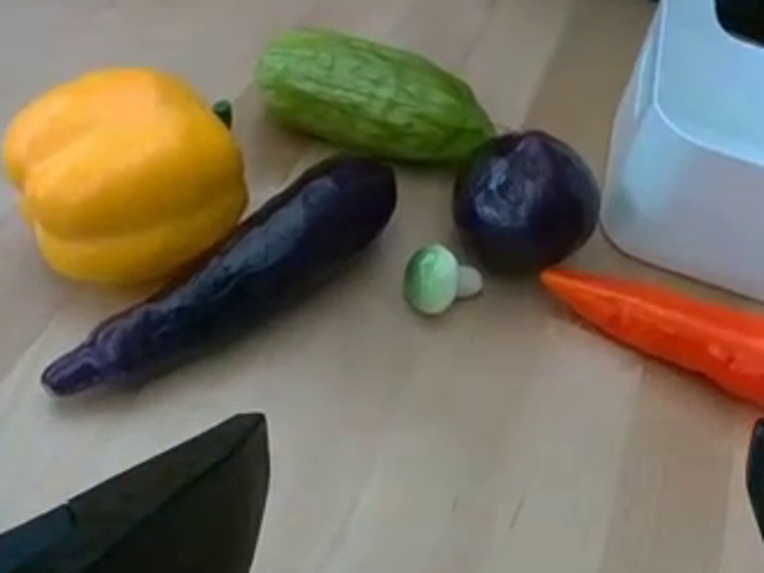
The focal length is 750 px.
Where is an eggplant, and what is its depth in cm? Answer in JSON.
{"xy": [291, 246], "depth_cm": 29.4}
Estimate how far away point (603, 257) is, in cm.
37.8
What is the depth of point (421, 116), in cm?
34.9
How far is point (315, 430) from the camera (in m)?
0.294
